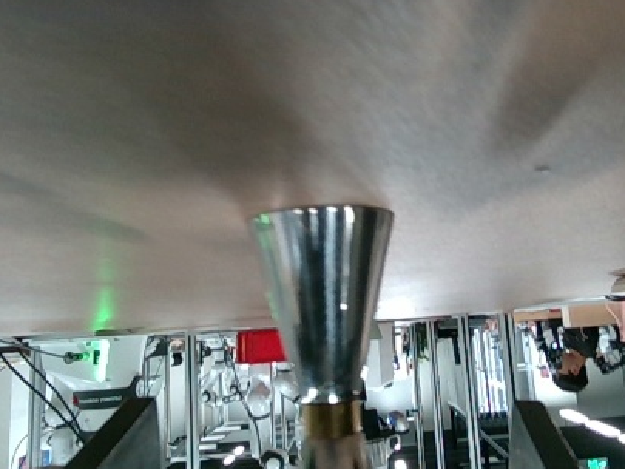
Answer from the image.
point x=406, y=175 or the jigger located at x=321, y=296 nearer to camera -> point x=406, y=175
